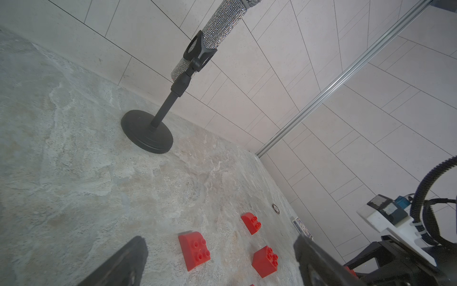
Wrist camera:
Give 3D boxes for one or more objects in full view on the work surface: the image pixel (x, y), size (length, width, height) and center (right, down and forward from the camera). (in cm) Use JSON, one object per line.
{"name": "red toy brick", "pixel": [195, 252], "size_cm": [4.4, 2.8, 1.8], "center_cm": [-5.0, 14.4, 22.6]}

